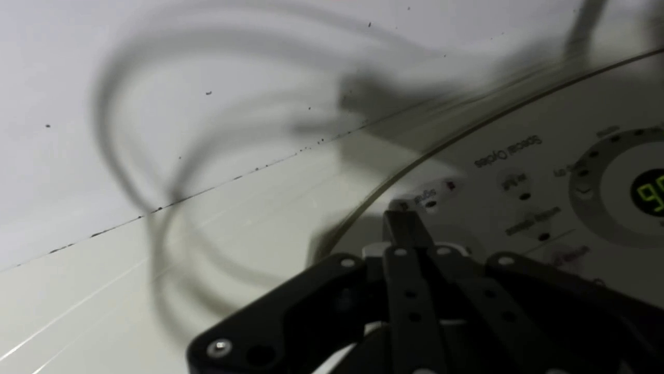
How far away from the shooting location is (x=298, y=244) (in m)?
0.19

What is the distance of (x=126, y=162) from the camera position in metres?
0.18

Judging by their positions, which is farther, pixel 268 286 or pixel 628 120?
pixel 628 120

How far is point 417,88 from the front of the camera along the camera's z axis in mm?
222

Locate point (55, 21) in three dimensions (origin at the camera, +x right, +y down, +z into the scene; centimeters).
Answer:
(-10.6, -6.4, 14.5)

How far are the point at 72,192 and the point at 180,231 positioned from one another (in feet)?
0.17

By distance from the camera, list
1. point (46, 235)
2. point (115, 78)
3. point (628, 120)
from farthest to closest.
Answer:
point (628, 120)
point (46, 235)
point (115, 78)

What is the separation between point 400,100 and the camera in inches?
8.74

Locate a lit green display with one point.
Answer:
(650, 192)

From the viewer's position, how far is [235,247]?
0.636ft

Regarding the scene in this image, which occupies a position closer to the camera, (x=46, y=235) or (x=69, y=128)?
(x=69, y=128)

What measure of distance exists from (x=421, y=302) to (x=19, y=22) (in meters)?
0.17

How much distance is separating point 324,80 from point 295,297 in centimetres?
12.9

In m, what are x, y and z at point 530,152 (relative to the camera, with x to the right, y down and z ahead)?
(0.109, -0.020, 0.211)

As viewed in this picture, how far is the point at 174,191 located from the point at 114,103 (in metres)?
0.05

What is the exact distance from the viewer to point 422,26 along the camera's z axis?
0.659 feet

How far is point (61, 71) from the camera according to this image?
155 mm

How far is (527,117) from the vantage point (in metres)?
0.22

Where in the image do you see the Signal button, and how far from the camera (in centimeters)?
(432, 194), 20.2 centimeters
